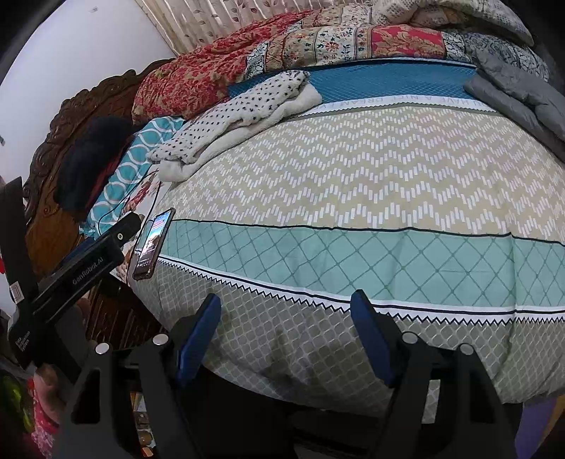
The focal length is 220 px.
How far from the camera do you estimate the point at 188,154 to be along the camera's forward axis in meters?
0.466

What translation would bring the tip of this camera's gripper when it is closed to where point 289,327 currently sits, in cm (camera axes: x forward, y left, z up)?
(9.1, -0.8, -5.5)

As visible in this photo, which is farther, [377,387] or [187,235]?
[187,235]

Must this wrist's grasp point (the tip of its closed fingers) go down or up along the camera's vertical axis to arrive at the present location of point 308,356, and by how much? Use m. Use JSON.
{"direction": "down", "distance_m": 0.080}

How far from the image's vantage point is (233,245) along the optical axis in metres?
0.316

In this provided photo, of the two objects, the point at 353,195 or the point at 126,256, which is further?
the point at 126,256

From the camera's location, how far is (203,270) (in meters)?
0.314

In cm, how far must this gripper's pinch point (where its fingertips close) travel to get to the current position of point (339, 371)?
11.4

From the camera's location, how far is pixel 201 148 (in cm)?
47.5

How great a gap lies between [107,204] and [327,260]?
822mm

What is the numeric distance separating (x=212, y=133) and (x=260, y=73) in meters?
0.398

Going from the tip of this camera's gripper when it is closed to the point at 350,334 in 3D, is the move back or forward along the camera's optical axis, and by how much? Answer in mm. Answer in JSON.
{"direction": "forward", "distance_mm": 60}

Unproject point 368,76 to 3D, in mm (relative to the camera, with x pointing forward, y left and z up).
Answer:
(426, -234, 442)

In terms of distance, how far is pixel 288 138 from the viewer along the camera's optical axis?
1.323 feet

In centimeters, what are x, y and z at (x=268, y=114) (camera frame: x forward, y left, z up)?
(43.2, 2.9, 28.5)

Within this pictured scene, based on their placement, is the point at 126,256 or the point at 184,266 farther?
the point at 126,256

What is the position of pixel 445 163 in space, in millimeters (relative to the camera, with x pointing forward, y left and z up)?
(222, -225, 107)

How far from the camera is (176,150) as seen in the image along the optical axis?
47.4cm

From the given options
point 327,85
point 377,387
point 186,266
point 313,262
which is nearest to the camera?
point 377,387

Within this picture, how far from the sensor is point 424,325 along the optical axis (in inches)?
6.16

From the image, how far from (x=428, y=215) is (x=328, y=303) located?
0.149 m

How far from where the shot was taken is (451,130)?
0.243m

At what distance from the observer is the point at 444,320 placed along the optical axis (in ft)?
0.489

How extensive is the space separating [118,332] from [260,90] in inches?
37.58

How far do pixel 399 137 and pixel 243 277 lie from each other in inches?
12.47

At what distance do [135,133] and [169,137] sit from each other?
203 millimetres

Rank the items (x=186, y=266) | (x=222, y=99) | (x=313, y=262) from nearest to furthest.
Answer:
(x=313, y=262) < (x=186, y=266) < (x=222, y=99)
